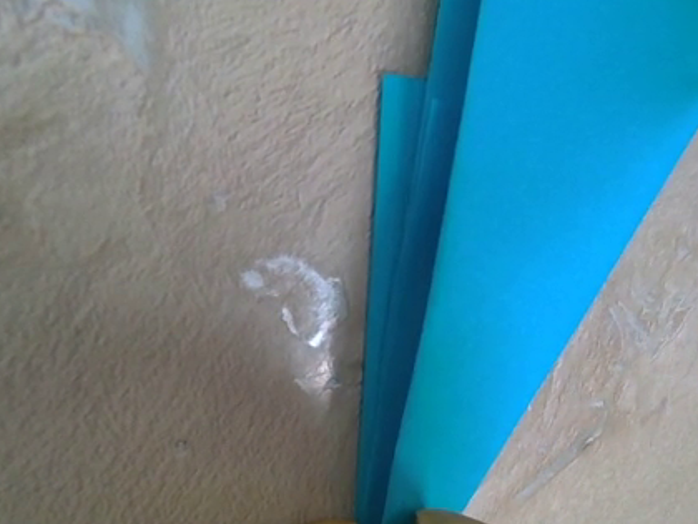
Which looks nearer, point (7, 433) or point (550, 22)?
point (7, 433)

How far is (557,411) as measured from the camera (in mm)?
112

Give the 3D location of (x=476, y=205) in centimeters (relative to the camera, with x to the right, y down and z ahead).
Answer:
(1.7, -0.8, 8.8)

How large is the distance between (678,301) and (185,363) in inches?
3.95

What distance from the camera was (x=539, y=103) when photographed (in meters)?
0.091

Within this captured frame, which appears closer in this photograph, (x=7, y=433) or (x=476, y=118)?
(x=7, y=433)

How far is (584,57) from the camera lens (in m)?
0.094

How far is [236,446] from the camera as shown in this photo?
79mm

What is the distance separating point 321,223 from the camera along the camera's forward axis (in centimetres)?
8.0

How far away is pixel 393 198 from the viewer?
0.273ft

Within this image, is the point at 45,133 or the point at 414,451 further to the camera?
the point at 414,451

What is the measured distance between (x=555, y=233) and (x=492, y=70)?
0.027 m

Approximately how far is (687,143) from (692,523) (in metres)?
0.093

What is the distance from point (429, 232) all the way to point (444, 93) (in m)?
0.017

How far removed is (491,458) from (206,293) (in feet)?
0.178

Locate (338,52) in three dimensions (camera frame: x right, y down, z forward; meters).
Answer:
(-0.001, -0.024, 0.077)

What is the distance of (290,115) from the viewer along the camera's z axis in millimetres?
75

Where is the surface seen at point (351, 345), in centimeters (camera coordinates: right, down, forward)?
(0.0, 1.1, 8.5)

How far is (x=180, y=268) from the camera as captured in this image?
7.1 centimetres

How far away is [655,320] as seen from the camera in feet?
0.405

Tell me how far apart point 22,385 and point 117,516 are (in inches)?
0.75
